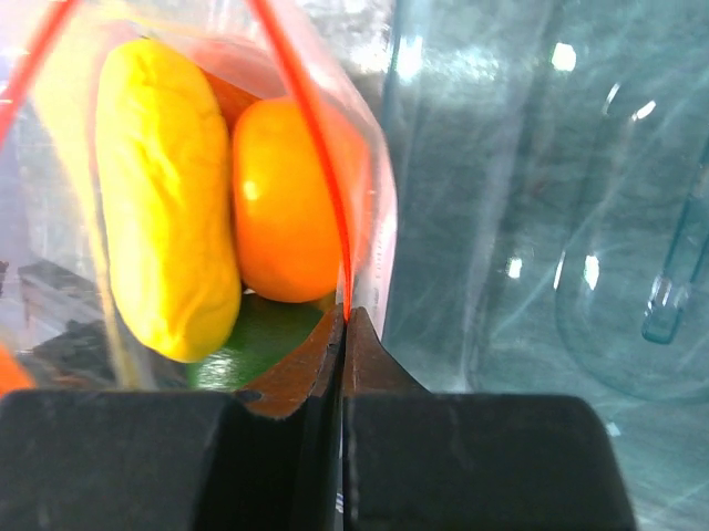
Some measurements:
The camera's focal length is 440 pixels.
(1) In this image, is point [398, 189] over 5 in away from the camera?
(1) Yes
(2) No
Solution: (1)
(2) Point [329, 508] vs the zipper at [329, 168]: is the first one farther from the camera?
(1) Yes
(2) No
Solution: (2)
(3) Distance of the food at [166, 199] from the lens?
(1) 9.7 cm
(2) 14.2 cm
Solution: (2)
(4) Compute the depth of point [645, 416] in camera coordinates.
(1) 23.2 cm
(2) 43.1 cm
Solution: (1)
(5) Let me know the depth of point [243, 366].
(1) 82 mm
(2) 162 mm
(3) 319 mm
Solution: (2)
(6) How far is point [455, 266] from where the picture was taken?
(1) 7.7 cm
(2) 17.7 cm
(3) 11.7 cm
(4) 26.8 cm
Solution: (4)
